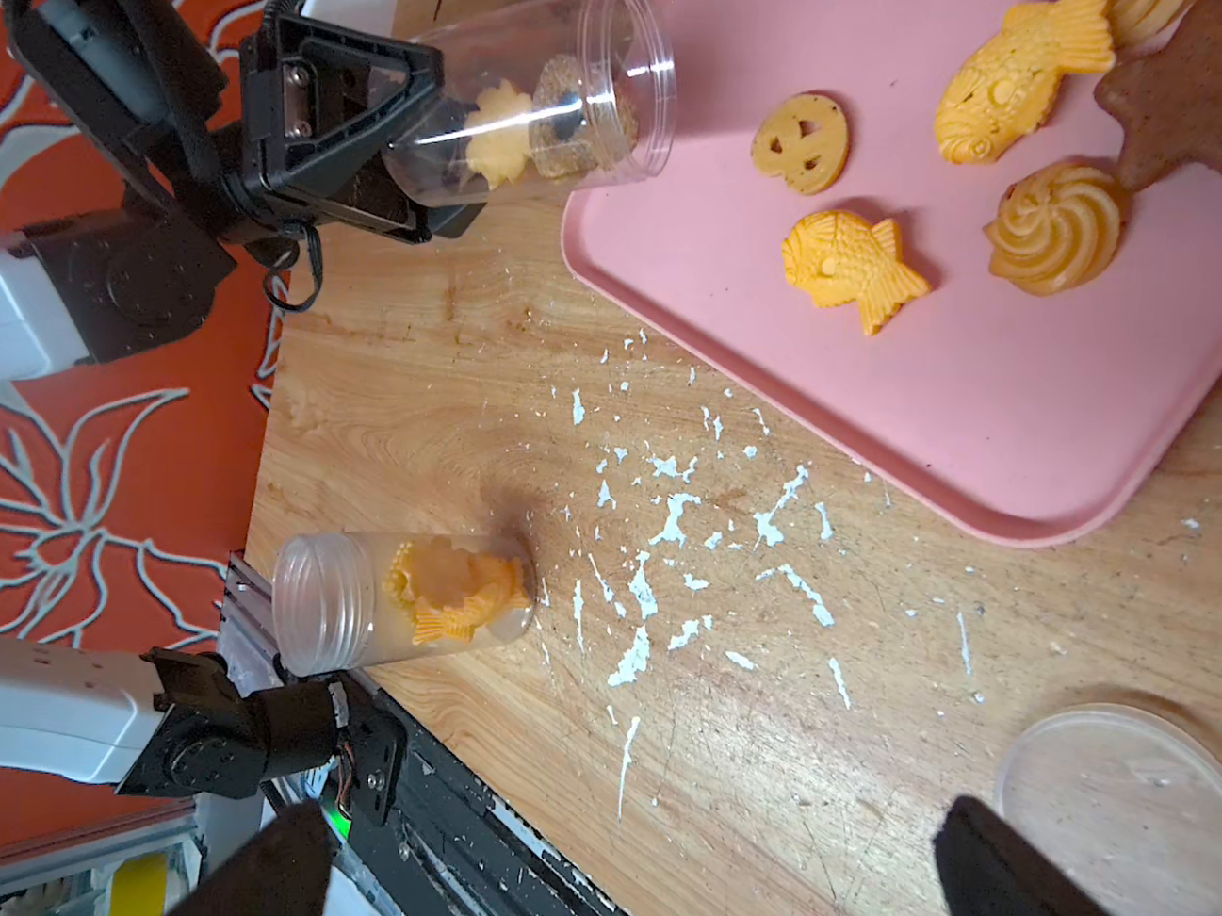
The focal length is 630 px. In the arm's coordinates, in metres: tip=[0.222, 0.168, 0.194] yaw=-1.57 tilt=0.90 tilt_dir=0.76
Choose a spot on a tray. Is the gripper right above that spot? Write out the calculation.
Tray: at (1021, 391)
Spot straight below the gripper: (963, 680)
Offset right in the picture ≈ 0.026 m
Offset up in the picture ≈ 0.096 m
Picture right, in the arm's axes = (cos(yaw), sin(yaw)) = (cos(-1.57), sin(-1.57)) = (0.001, -1.000)
Picture up, in the arm's axes = (-sin(yaw), cos(yaw)) = (1.000, 0.001)
Move = offset right * picture right + offset up * picture up = 0.026 * (0.001, -1.000) + 0.096 * (1.000, 0.001) = (0.096, -0.026) m
Goal = tip + move = (0.222, 0.168) + (0.096, -0.026) = (0.318, 0.142) m
Distance to move = sqrt(0.096^2 + (-0.026)^2) = 0.099 m
Lined up (within 0.02 m)? 0.099 >= 0.02, so no
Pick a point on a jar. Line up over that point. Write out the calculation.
Jar: at (542, 109)
Spot straight below the gripper: (963, 680)
Offset right in the picture ≈ -0.125 m
Offset up in the picture ≈ 0.215 m
Picture right, in the arm's axes = (cos(yaw), sin(yaw)) = (cos(-1.57), sin(-1.57)) = (0.001, -1.000)
Picture up, in the arm's axes = (-sin(yaw), cos(yaw)) = (1.000, 0.001)
Move = offset right * picture right + offset up * picture up = -0.125 * (0.001, -1.000) + 0.215 * (1.000, 0.001) = (0.215, 0.125) m
Goal = tip + move = (0.222, 0.168) + (0.215, 0.125) = (0.437, 0.293) m
Distance to move = sqrt(0.215^2 + 0.125^2) = 0.249 m
Already lined up (within 0.02 m)? 0.249 >= 0.02, so no
